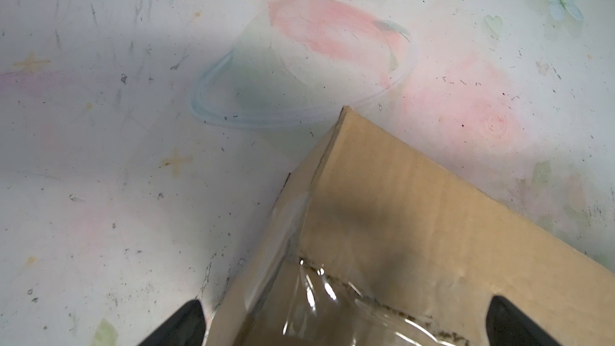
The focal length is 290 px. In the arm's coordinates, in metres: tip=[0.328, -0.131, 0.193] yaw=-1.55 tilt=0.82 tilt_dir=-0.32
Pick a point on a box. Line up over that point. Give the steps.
Box: at (433, 219)
Going straight down, the gripper lands at: (327, 303)
Offset right in the image ≈ 0.049 m
Offset up in the image ≈ 0.028 m
Image right, in the arm's axes = (cos(yaw), sin(yaw)) = (cos(-1.55), sin(-1.55)) = (0.021, -1.000)
Image up, in the arm's axes = (-sin(yaw), cos(yaw)) = (1.000, 0.021)
Move = offset right × image right + offset up × image up = 0.049 × (0.021, -1.000) + 0.028 × (1.000, 0.021) = (0.029, -0.048) m
Target = tip + move = (0.328, -0.131) + (0.029, -0.048) = (0.357, -0.179) m
Distance to move = √(0.029² + (-0.048)²) = 0.056 m
Already lined up (within 0.02 m)? 0.056 ≥ 0.02, so no
